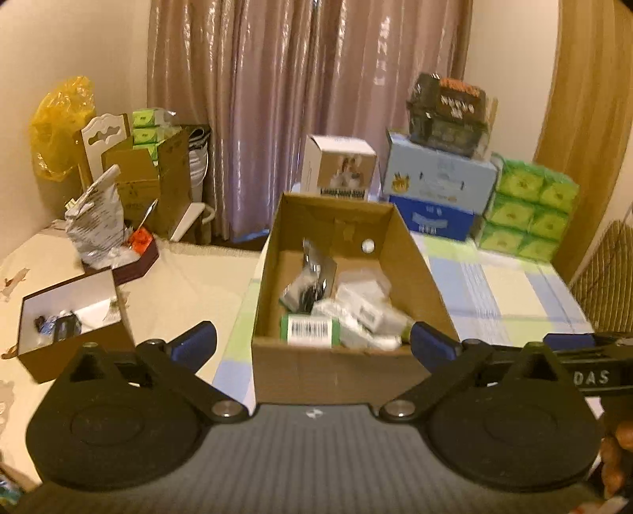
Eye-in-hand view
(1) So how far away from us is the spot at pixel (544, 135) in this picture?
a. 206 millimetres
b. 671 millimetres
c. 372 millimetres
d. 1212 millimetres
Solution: b
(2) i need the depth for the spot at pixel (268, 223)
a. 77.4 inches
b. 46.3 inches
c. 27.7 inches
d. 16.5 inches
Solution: a
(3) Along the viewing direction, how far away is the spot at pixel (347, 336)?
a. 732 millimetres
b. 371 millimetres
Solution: b
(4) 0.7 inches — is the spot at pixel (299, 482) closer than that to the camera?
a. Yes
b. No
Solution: b
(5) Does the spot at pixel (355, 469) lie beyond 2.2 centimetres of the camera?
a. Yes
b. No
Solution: a
